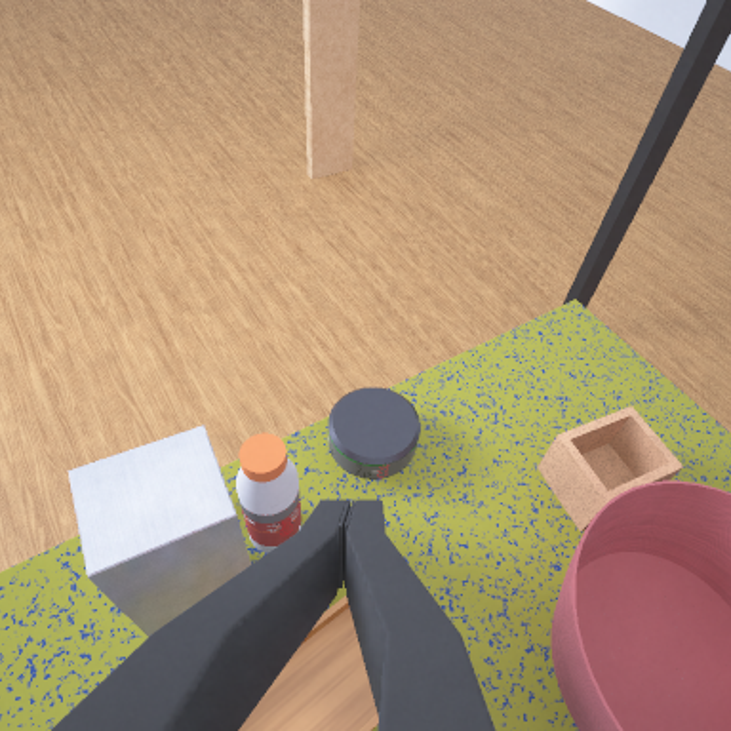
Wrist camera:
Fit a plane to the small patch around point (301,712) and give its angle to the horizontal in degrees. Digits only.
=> 0
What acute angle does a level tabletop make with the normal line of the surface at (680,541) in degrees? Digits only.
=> 12
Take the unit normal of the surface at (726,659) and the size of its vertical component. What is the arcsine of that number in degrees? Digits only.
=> 90
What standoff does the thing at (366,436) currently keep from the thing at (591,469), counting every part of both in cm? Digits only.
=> 12.0
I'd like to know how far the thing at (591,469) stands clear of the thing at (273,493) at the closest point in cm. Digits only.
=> 22.8
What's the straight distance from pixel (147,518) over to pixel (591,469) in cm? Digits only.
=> 34.3
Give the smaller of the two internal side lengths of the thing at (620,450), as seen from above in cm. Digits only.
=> 5.4
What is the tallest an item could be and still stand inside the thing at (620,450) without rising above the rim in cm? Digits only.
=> 5.1
